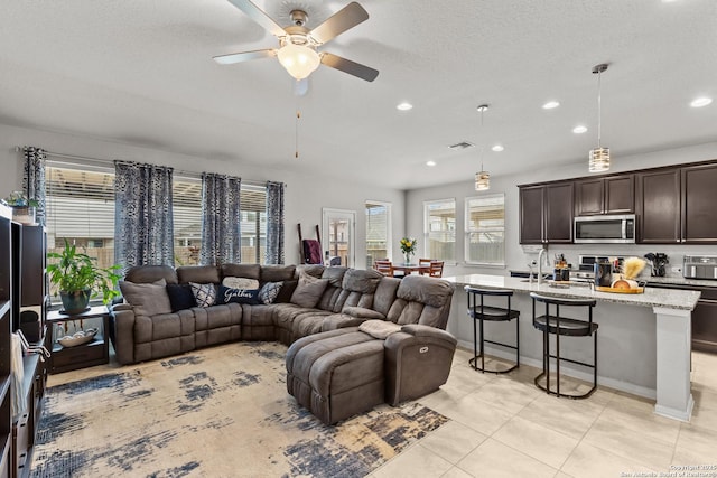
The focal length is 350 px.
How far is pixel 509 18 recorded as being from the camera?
2172mm

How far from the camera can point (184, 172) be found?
512 centimetres

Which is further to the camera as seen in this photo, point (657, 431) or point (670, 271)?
point (670, 271)

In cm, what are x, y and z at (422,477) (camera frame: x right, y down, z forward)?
(37, 138, 200)

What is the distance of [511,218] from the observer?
6598 mm

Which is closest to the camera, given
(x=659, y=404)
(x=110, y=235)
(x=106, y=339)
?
(x=659, y=404)

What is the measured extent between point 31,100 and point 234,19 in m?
2.66

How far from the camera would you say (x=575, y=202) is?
541cm

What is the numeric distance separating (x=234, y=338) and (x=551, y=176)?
574cm

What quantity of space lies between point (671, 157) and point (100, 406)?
24.0 ft

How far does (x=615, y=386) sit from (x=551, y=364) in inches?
21.2

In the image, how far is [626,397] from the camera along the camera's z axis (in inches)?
116

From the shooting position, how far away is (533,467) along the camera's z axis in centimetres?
207

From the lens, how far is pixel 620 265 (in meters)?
3.60

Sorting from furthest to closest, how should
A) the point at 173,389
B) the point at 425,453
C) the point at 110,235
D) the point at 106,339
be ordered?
1. the point at 110,235
2. the point at 106,339
3. the point at 173,389
4. the point at 425,453

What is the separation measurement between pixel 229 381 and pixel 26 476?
1.54m

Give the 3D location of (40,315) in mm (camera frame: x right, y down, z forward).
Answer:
(-2488, 597, 2705)

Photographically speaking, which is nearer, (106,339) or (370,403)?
(370,403)

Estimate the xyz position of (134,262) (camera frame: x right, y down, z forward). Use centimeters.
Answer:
(-296, 31, 457)

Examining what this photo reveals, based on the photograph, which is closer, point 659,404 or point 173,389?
point 659,404

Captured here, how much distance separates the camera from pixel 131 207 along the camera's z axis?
4.56 m

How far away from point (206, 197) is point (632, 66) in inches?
205

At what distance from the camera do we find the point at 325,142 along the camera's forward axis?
16.9 ft
